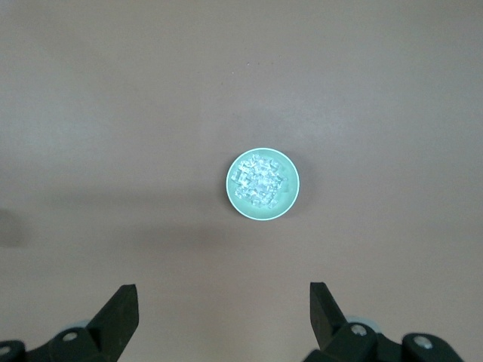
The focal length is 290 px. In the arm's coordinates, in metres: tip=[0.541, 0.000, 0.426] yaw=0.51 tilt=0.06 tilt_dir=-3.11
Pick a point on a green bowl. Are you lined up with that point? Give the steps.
Green bowl: at (285, 196)
Where the gripper would land: (246, 194)
Gap right in the image ~ 0.076 m
Gap up in the image ~ -0.005 m
Image right, in the arm's axes = (cos(yaw), sin(yaw)) = (cos(0.51), sin(0.51)) = (0.873, 0.488)
Image up, in the arm's axes = (-sin(yaw), cos(yaw)) = (-0.488, 0.873)
Move = gap right * image right + gap up * image up = 0.076 * (0.873, 0.488) + (-0.005) * (-0.488, 0.873) = (0.069, 0.033) m
Target = tip + move = (0.541, 0.000) + (0.069, 0.033) = (0.610, 0.033) m
Distance to move = sqrt(0.069**2 + 0.033**2) = 0.076 m
Lined up (within 0.02 m)? 0.076 >= 0.02, so no
